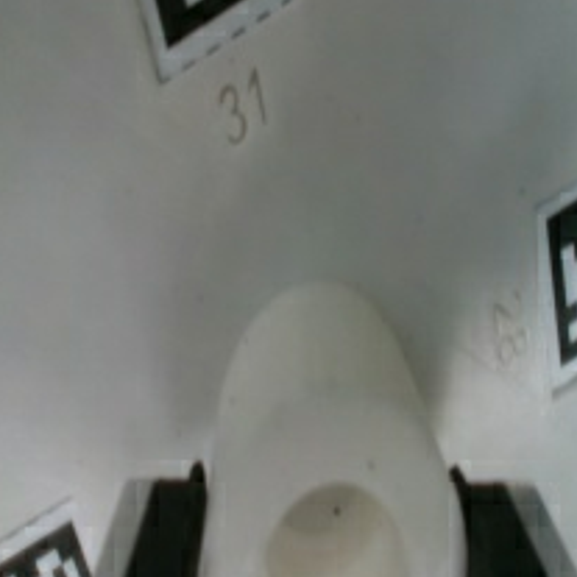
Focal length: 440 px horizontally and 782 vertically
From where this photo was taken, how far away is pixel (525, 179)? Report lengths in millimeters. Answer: 93 mm.
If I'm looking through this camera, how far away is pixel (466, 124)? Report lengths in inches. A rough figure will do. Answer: Around 4 in.
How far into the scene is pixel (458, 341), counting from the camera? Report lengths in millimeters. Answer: I'd estimate 100 mm.
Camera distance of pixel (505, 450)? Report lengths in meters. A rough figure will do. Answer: 0.11 m.
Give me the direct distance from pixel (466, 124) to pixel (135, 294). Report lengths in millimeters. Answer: The distance is about 71 mm.
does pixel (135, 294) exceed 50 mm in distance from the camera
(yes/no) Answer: yes
